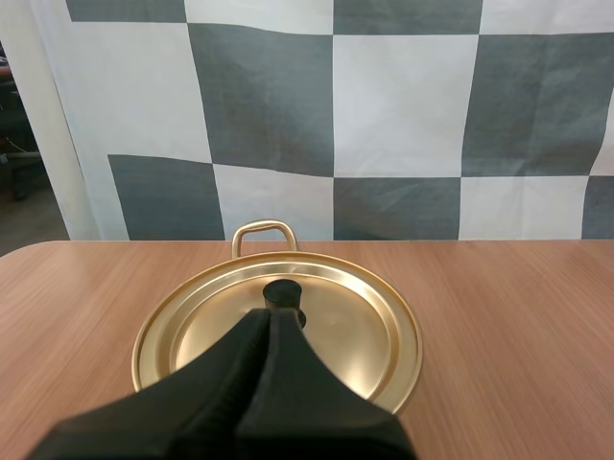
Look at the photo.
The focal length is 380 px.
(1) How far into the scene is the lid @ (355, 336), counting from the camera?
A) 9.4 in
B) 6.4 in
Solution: A)
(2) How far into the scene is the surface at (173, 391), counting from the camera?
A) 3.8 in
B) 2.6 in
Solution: B)
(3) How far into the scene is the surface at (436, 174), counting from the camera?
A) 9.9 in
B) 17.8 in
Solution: B)
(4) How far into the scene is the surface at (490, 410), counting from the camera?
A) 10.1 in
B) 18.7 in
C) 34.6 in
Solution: A)
